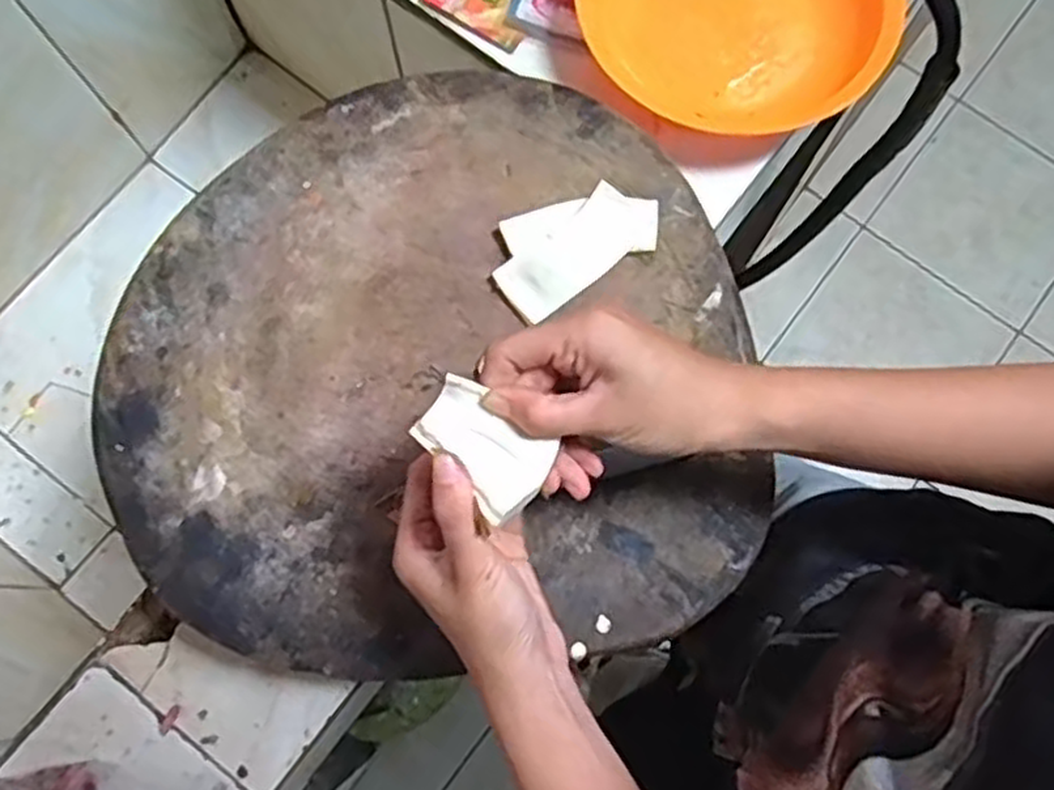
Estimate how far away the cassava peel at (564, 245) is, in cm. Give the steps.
Edge pixels: (507, 301), (629, 199)
Real size ≈ 9.1 cm
Size in the image = √((629 − 507)² + (301 − 199)²) = 159 px
Focal length ≈ 840 px
Distance = focal length × real size / size in the image = 840 × 9.1 / 159 = 48.1 cm
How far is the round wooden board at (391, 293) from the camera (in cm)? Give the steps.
Edge pixels: (94, 451), (770, 456)
Real size ≈ 37.9 cm
Size in the image = √((770 − 94)² + (456 − 451)²) = 676 px
Distance = focal length × real size / size in the image = 840 × 37.9 / 676 = 47.1 cm
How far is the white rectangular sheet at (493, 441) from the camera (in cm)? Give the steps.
Edge pixels: (424, 412), (539, 494)
Real size ≈ 5.7 cm
Size in the image = √((539 − 424)² + (494 − 412)²) = 141 px
Distance = focal length × real size / size in the image = 840 × 5.7 / 141 = 34.0 cm
